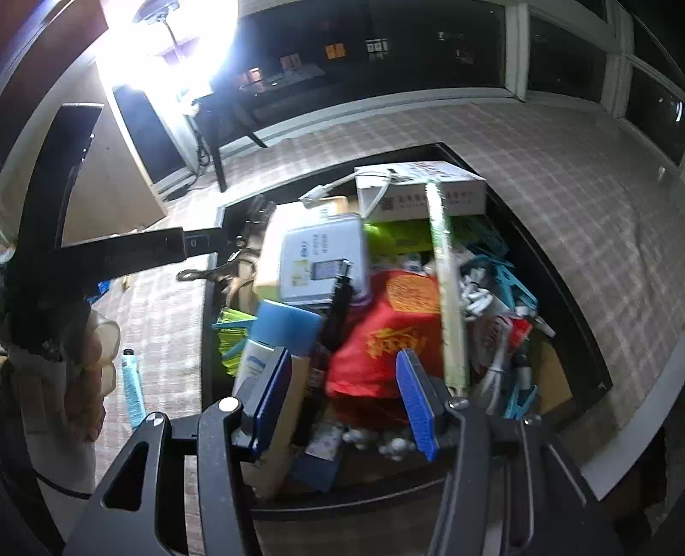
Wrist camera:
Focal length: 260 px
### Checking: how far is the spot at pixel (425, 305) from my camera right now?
172 millimeters

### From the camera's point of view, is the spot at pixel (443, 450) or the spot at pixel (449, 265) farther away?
The spot at pixel (449, 265)

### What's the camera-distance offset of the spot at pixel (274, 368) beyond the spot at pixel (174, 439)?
36 millimeters

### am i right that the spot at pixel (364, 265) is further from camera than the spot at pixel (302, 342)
Yes

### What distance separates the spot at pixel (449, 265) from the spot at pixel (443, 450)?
134 millimeters

